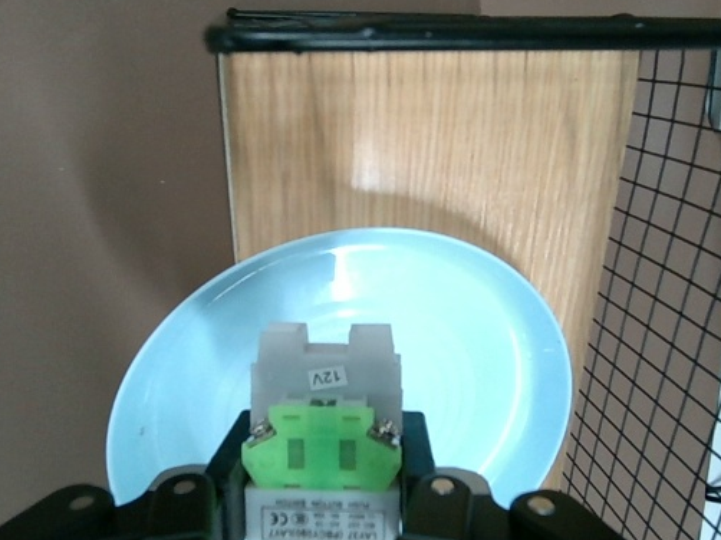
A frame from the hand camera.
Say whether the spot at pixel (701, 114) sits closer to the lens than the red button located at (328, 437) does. Nope
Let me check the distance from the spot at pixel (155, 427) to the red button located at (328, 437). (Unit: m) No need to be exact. Roughly 0.10 meters
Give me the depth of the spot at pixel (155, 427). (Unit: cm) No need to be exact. Roughly 20 centimeters
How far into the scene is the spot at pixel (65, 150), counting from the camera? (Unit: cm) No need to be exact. Roughly 32 centimeters
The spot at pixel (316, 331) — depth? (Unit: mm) Roughly 207 millimeters
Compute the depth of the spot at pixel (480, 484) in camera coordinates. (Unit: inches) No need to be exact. Roughly 5 inches
